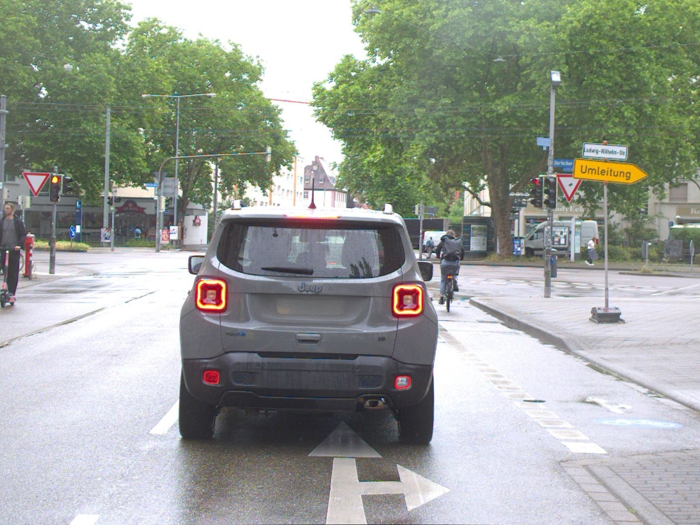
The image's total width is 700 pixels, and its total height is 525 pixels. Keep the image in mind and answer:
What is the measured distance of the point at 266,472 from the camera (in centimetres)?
963

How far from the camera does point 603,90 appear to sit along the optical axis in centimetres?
7850

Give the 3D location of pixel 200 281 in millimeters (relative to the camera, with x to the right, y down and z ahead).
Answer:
(-1003, 126, 10048)

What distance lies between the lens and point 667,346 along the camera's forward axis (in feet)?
66.1

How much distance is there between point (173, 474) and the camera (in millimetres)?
9433

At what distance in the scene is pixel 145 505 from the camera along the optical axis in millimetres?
8202

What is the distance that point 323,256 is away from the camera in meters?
9.93

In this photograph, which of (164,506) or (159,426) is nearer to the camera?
(164,506)

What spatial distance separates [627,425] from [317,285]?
142 inches

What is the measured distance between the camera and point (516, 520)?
8146mm

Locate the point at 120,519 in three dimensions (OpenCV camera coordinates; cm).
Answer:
(-120, 133, 784)

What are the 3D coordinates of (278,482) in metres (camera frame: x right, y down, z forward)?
(-0.44, 1.34, 9.23)

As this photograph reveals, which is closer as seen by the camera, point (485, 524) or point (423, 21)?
point (485, 524)

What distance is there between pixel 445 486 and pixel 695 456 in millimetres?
2338

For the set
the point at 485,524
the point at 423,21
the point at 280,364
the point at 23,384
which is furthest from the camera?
the point at 423,21

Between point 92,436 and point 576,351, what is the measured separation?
11.0 metres

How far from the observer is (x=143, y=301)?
100 feet

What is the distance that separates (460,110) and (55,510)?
238 feet

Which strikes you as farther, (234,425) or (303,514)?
(234,425)

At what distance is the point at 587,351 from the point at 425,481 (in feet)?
37.2

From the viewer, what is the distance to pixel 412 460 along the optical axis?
32.3ft

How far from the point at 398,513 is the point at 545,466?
2.01 m

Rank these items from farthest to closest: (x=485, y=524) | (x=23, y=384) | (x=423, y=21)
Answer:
1. (x=423, y=21)
2. (x=23, y=384)
3. (x=485, y=524)
